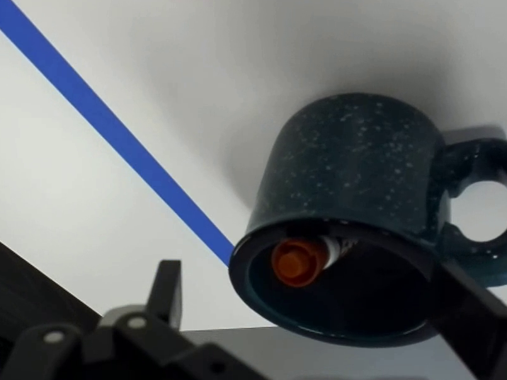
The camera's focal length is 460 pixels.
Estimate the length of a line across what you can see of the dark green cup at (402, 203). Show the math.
Real size ≈ 11.6 cm
Edges: (351, 343), (433, 123)
Size in the image = √((433 - 351)² + (343 - 123)²) = 235 px
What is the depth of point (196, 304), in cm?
47.2
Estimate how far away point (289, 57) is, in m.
0.23
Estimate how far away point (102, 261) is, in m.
0.46
